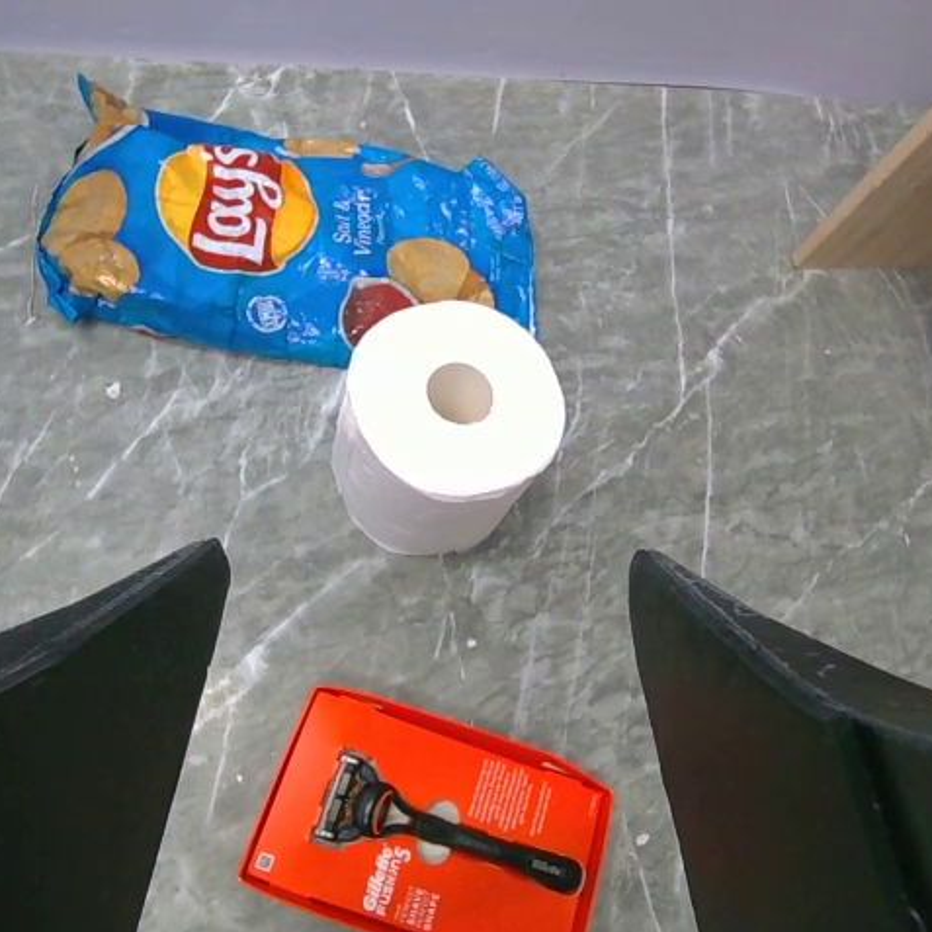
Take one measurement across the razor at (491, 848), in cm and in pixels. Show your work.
Physical span ~ 14.1 cm
Edges: (326, 793), (583, 879)
Span in pixels = sqrt((583 - 326)**2 + (879 - 793)**2) = 271 px
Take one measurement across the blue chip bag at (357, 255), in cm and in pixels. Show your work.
Physical span ~ 30.3 cm
Edges: (53, 193), (533, 292)
Span in pixels = sqrt((533 - 53)**2 + (292 - 193)**2) = 490 px
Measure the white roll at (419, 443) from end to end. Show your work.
Physical span ~ 14.2 cm
Edges: (355, 521), (517, 327)
Span in pixels = sqrt((517 - 355)**2 + (521 - 327)**2) = 253 px
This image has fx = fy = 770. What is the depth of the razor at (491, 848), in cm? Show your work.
Depth = focal length * physical span / span in pixels = 770 * 14.1 / 271 = 40.1 cm
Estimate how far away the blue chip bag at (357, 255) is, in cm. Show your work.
Depth = focal length * physical span / span in pixels = 770 * 30.3 / 490 = 47.6 cm
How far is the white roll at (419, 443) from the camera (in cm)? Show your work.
Depth = focal length * physical span / span in pixels = 770 * 14.2 / 253 = 43.2 cm
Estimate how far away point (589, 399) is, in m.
0.523
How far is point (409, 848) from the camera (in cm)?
38.2
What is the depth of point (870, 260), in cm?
62.7
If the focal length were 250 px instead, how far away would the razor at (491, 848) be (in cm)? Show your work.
Depth = focal length * physical span / span in pixels = 250 * 14.1 / 271 = 13.0 cm
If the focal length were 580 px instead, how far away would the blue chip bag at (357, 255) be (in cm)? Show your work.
Depth = focal length * physical span / span in pixels = 580 * 30.3 / 490 = 35.9 cm
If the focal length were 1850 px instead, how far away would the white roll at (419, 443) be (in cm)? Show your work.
Depth = focal length * physical span / span in pixels = 1850 * 14.2 / 253 = 103.8 cm
